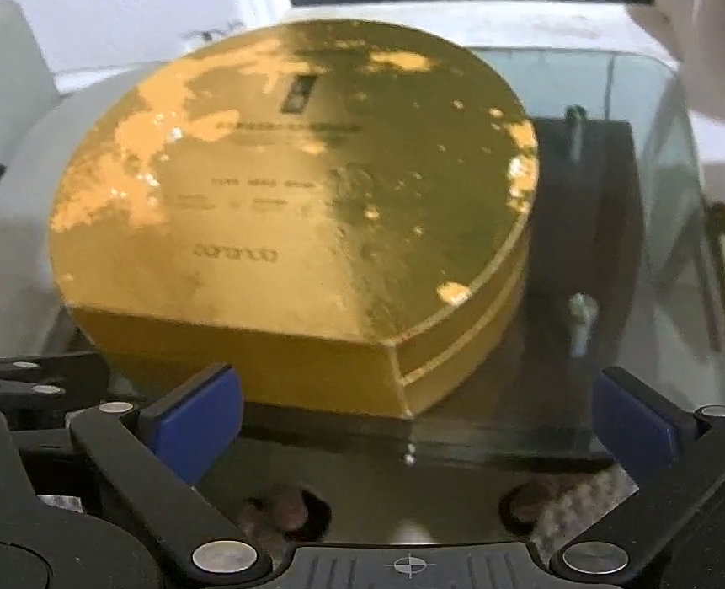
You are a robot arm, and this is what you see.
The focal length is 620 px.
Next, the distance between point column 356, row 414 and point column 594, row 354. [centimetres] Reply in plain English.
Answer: About 17.5 centimetres apart.
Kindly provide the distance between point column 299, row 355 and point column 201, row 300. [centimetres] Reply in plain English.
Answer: approx 6.8 centimetres
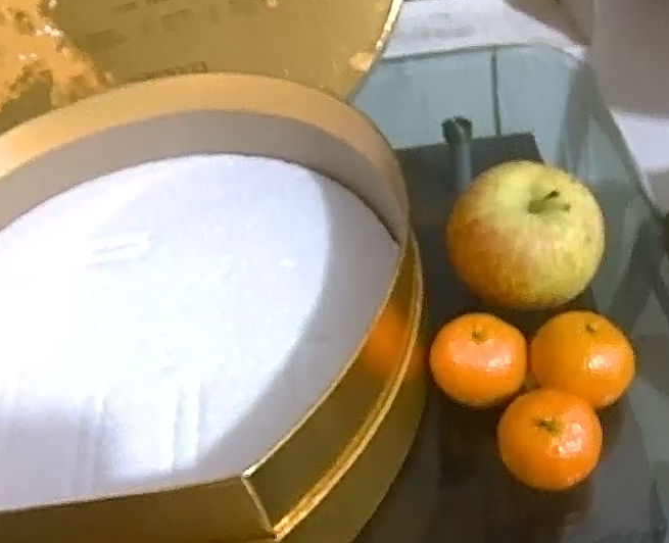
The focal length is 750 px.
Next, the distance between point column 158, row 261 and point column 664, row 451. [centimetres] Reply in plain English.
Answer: About 30.7 centimetres apart.
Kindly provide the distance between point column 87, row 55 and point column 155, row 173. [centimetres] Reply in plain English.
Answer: approx 11.3 centimetres
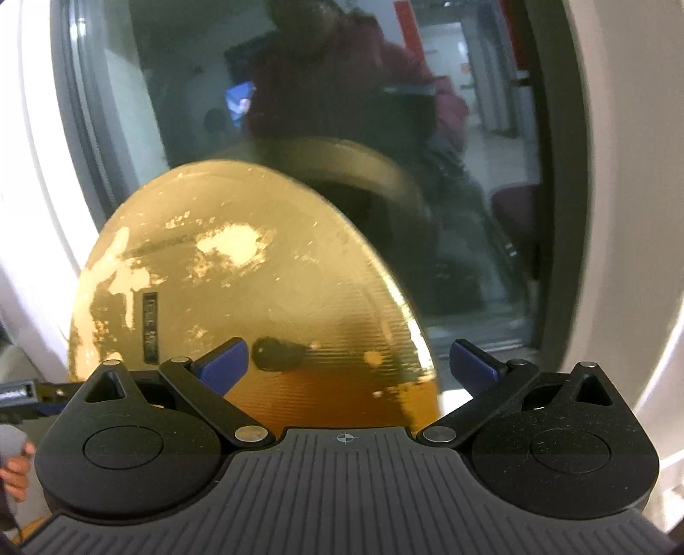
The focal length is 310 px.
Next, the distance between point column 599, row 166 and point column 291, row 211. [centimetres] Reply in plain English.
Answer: About 20.4 centimetres apart.
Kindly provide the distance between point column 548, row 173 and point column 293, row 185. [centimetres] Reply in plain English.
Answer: approx 17.5 centimetres
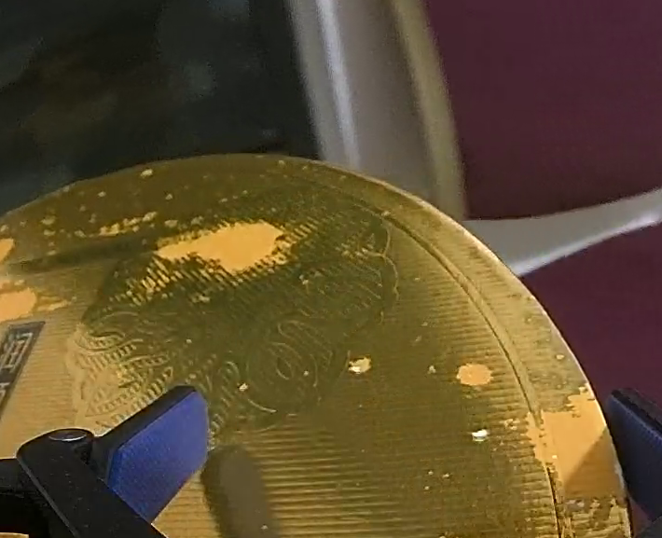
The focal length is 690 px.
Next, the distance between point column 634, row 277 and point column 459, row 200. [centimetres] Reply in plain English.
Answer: About 16.0 centimetres apart.
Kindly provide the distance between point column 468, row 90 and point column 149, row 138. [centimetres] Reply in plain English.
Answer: approx 38.6 centimetres
